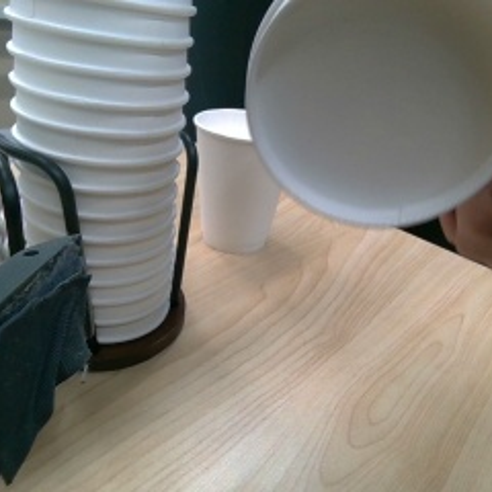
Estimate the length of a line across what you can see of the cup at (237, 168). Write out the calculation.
Physical size ≈ 12.9 cm
Edges: (234, 110), (242, 253)
Size in the image = √((242 − 234)² + (253 − 110)²) = 143 px
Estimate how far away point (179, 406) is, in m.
0.250
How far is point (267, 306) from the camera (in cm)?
33.9
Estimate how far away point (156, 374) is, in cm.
26.9
